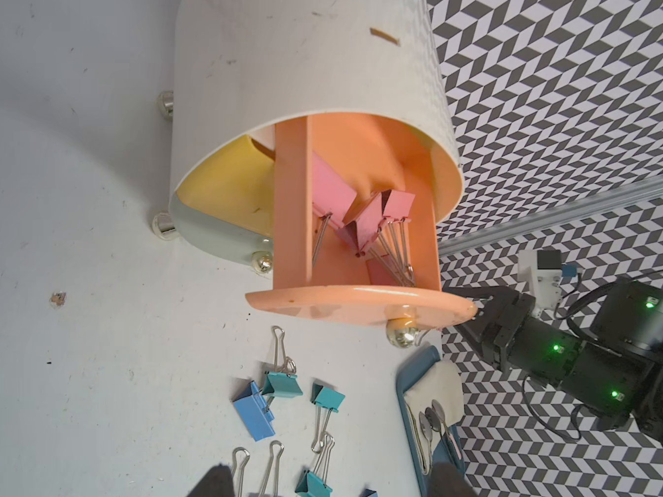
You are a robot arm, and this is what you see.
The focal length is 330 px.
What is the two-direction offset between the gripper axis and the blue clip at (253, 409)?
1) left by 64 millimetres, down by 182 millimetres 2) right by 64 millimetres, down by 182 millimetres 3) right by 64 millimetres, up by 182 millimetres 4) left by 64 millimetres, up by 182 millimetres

1

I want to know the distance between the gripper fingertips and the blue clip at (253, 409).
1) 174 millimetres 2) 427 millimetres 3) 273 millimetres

3

